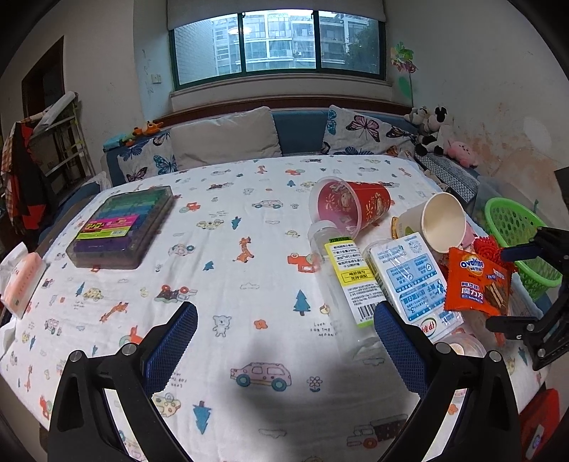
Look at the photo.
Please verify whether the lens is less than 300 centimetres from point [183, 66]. yes
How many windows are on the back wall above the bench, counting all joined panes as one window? There is one window.
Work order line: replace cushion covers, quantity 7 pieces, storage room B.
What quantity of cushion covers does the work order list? 7 pieces
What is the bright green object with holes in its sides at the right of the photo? It is a basket.
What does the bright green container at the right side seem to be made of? It seems to be made of plastic.
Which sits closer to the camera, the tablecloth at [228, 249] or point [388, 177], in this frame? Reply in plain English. Between the tablecloth at [228, 249] and point [388, 177], the one more in the foreground is the tablecloth at [228, 249].
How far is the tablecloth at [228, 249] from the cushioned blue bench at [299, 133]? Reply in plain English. The distance from the tablecloth at [228, 249] to the cushioned blue bench at [299, 133] is 109.8 centimetres.
